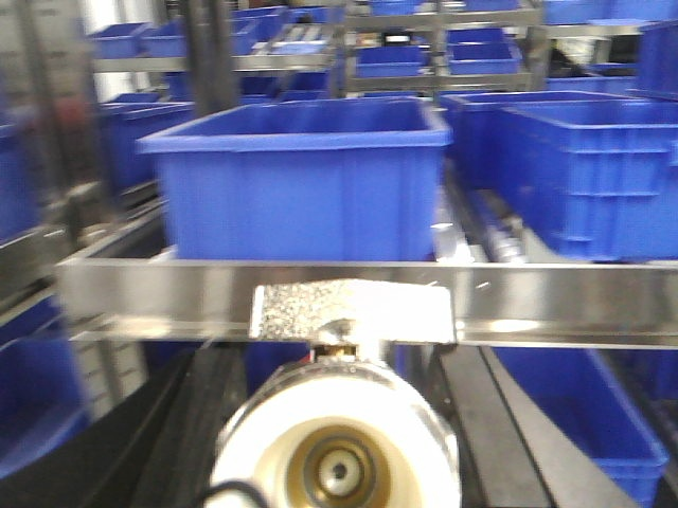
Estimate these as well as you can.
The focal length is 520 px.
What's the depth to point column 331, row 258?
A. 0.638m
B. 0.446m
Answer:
A.
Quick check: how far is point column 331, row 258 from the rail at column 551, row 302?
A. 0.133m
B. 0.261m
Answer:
B.
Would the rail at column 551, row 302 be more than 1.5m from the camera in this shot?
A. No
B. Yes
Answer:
A.
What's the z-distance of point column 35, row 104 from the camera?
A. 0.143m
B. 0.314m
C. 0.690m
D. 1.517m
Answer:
C.
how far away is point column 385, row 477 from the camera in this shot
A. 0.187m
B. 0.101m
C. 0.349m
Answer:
B.
